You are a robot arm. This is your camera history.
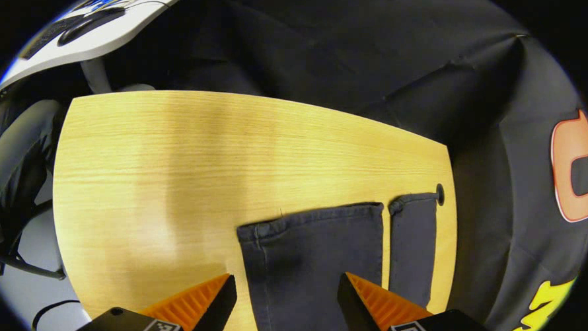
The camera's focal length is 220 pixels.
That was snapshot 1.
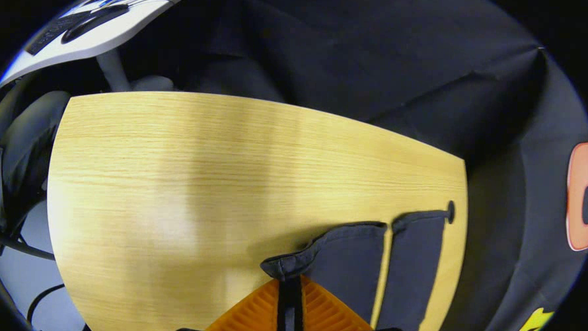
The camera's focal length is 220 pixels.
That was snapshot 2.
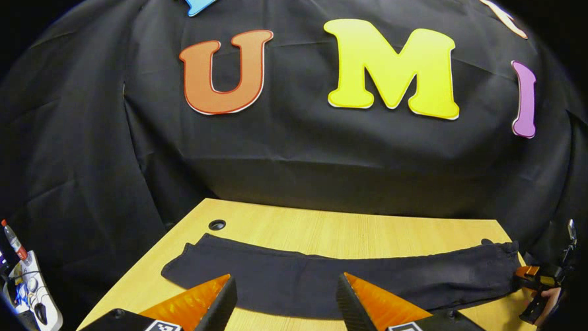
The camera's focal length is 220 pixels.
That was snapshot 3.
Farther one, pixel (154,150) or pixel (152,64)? Pixel (154,150) is deeper.
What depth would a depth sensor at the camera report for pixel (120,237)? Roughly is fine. Around 24 inches.
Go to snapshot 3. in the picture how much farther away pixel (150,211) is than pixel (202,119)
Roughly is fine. Just about 5 inches.
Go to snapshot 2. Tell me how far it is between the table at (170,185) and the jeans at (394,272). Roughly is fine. About 12 inches.
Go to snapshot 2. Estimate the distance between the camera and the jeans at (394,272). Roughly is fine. 10 inches from the camera.
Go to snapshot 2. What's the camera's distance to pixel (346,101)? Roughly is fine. That's 27 inches.
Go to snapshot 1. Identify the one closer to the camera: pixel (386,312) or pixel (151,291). Pixel (386,312) is nearer.
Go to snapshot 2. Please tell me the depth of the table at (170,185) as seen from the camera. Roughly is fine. Estimated at 6 inches.
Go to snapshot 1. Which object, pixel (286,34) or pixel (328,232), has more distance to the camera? Pixel (286,34) is more distant.
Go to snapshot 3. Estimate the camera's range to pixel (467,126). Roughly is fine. I'd say 16 inches.
